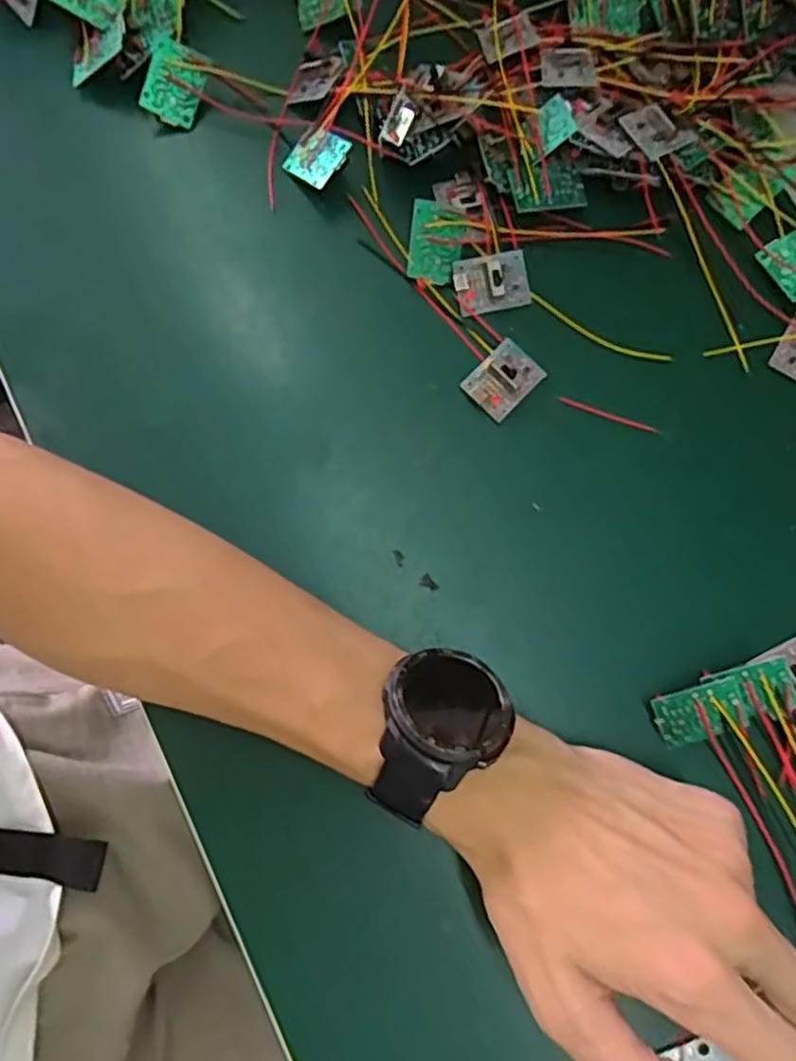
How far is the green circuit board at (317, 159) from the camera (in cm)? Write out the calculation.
Opposite edges: (334, 133), (300, 182)
Actual size ≈ 2.9 cm
Size in pixels = √((334 - 300)² + (182 - 133)²) = 60 px
Focal length ≈ 720 px
Depth = focal length · actual size / size in pixels = 720 · 2.9 / 60 = 34.8 cm
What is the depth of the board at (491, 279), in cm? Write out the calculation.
Opposite edges: (454, 291), (527, 276)
Actual size ≈ 3.6 cm
Size in pixels = √((527 - 454)² + (291 - 276)²) = 75 px
Depth = focal length · actual size / size in pixels = 720 · 3.6 / 75 = 34.6 cm
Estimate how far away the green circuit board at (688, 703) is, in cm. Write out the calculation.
Opposite edges: (655, 727), (745, 693)
Actual size ≈ 4.1 cm
Size in pixels = √((745 - 655)² + (727 - 693)²) = 96 px
Depth = focal length · actual size / size in pixels = 720 · 4.1 / 96 = 30.7 cm
